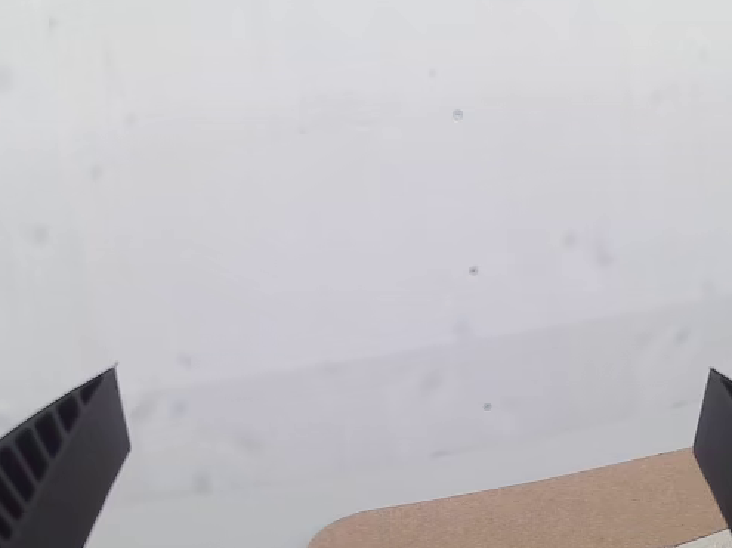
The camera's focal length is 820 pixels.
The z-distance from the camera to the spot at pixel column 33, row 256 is 28.3 inches.
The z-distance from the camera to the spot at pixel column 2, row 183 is 27.2 inches.
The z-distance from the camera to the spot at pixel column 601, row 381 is 31.3 inches.
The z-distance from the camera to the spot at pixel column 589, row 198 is 28.5 inches.
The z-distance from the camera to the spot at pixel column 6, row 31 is 25.1 inches.
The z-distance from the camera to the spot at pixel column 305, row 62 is 26.4 inches.
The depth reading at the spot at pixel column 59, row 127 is 26.6 inches.
